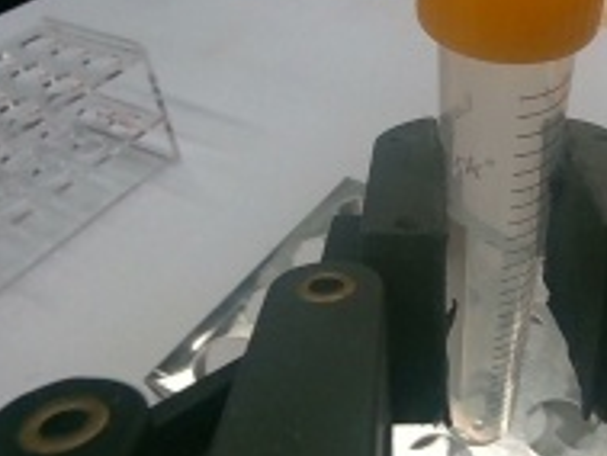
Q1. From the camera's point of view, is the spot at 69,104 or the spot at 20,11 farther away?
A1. The spot at 20,11.

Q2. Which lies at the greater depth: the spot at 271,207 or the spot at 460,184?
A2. That's the spot at 271,207.

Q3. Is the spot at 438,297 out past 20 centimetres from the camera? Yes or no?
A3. no

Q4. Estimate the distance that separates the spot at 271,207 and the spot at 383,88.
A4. My estimate is 12.4 centimetres.

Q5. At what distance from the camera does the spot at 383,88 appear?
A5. Maybe 44.3 centimetres.

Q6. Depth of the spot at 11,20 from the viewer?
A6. Roughly 59.4 centimetres.

